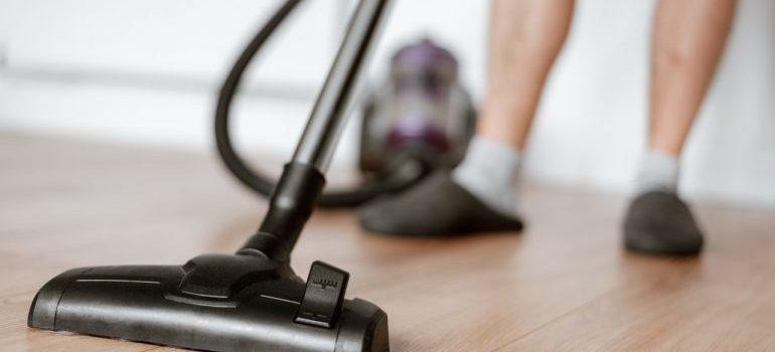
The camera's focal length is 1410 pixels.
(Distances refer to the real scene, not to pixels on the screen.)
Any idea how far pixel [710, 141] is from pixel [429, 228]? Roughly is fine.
approx. 1.0 m
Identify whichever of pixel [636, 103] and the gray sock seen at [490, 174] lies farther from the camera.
pixel [636, 103]
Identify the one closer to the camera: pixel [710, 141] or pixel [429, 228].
pixel [429, 228]
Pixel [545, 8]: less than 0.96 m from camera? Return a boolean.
false
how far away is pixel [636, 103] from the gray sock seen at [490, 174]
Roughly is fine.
approx. 0.9 m
